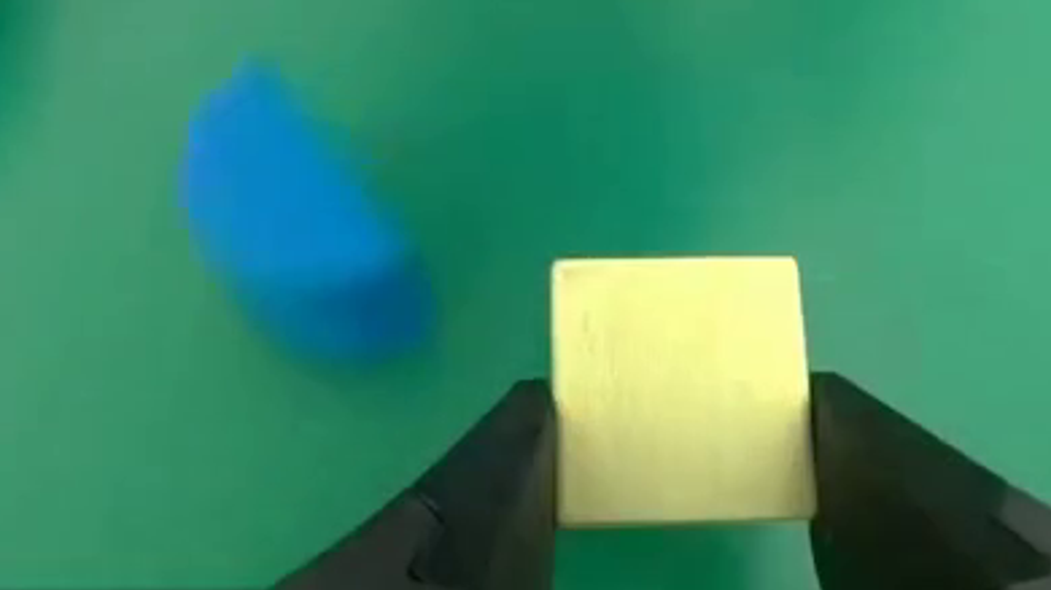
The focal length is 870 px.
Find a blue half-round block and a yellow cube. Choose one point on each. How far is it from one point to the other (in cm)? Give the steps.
Blue half-round block: at (303, 246), depth ~ 11.7 cm
Yellow cube: at (680, 373), depth ~ 10.4 cm
Difference across the image ~ 5.2 cm
Depth difference = 11.7 - 10.4 = 1.3 cm
Straight-line distance = sqrt(difference across the image**2 + depth difference**2) = sqrt(5.2**2 + 1.3**2) = 5.4 cm
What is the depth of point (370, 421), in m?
0.137
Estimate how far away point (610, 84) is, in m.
0.162
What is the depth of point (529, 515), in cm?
7.8
